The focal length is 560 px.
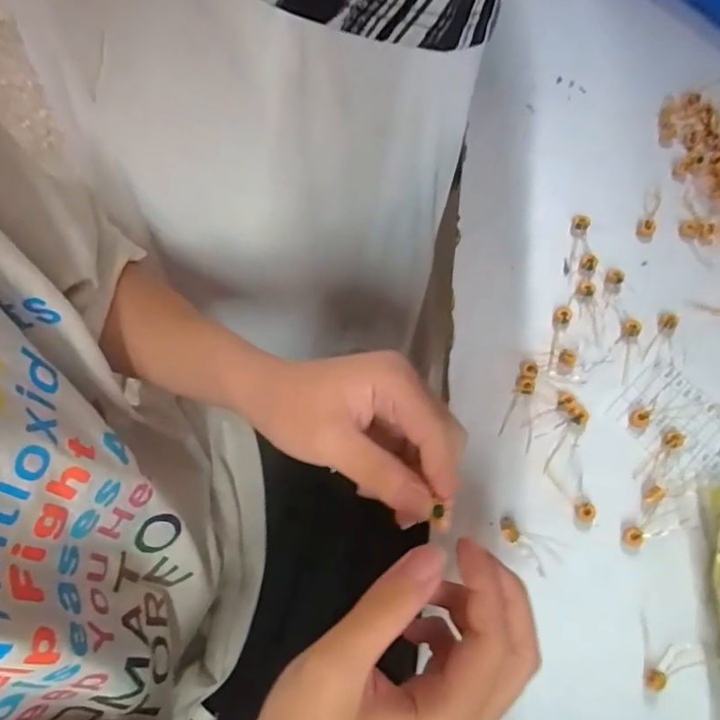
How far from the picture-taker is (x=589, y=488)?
0.339 metres

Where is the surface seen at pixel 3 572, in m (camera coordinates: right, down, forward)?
(-0.151, 0.092, 0.228)

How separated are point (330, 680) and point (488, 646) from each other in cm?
6.5

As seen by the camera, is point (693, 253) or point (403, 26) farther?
point (693, 253)

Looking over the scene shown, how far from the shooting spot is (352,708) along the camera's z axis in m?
0.196

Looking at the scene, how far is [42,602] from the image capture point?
0.794 feet

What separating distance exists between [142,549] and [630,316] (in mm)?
354

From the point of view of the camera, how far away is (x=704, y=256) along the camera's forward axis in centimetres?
40.7

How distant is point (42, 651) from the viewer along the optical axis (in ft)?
0.743

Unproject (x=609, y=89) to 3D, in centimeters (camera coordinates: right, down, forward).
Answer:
(19.5, -20.3, 47.1)

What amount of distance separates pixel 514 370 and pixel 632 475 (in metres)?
0.099

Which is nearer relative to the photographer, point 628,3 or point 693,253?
point 693,253

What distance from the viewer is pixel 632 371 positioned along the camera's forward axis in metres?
0.371

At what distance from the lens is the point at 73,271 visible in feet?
1.018

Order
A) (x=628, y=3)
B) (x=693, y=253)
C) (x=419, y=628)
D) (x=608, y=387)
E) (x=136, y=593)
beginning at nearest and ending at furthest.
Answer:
(x=419, y=628) < (x=136, y=593) < (x=608, y=387) < (x=693, y=253) < (x=628, y=3)

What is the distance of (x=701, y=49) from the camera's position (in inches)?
18.94

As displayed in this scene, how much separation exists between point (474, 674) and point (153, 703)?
9.02 inches

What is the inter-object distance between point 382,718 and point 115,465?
184 millimetres

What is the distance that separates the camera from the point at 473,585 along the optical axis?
0.732 feet

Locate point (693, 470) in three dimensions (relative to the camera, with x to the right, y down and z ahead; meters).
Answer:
(0.210, 0.072, 0.341)

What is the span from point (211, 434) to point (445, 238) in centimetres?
25.9

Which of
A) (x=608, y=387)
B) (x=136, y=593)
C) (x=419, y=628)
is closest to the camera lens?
(x=419, y=628)

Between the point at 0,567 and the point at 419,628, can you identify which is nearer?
the point at 0,567
